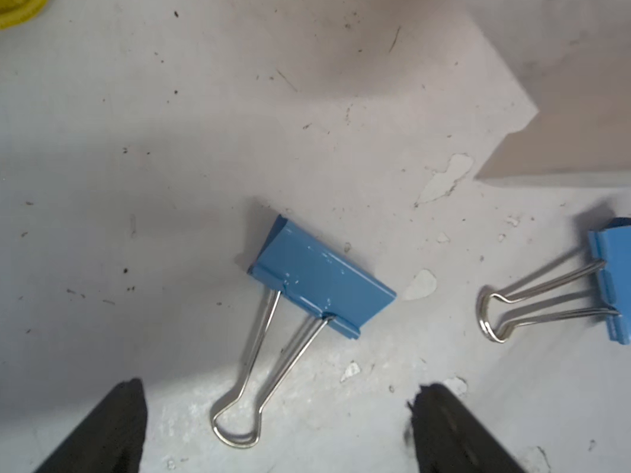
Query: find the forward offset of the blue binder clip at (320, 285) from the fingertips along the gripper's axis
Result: It's 6 centimeters.
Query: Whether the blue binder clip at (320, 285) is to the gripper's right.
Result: Yes
